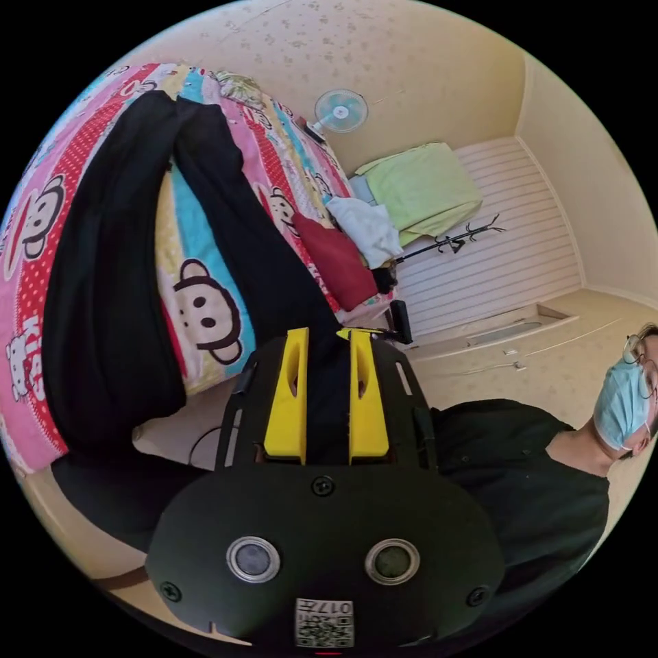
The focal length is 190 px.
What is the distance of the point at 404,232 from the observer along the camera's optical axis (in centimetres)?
173.7

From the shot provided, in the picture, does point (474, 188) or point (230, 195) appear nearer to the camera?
point (230, 195)

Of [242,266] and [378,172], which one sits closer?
[242,266]

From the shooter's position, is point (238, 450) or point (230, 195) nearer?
point (238, 450)

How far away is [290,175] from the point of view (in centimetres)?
59.5

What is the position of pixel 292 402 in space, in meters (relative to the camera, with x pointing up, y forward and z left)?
(-0.028, 0.077, 0.016)

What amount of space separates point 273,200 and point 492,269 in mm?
2282

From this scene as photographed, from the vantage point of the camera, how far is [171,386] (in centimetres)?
22.5

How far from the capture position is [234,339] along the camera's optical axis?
327 mm

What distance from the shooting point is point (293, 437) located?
6.4cm

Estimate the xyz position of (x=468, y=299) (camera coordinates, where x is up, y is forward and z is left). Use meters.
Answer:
(0.424, 1.898, -1.599)

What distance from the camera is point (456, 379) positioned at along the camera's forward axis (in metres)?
1.141

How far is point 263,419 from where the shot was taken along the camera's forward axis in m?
0.069

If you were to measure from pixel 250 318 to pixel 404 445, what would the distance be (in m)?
0.357

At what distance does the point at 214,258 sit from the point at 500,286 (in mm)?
2537

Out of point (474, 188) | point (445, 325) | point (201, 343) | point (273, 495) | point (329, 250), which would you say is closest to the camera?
point (273, 495)

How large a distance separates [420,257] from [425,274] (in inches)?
8.20

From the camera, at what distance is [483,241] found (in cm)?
155.3

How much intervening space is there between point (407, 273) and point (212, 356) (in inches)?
90.55

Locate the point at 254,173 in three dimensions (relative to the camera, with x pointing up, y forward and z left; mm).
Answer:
(515, 453, 243)

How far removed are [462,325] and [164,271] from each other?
258.6 centimetres

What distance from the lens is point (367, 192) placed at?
165.9cm

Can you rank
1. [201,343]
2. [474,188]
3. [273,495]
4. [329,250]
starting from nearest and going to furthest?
1. [273,495]
2. [201,343]
3. [329,250]
4. [474,188]
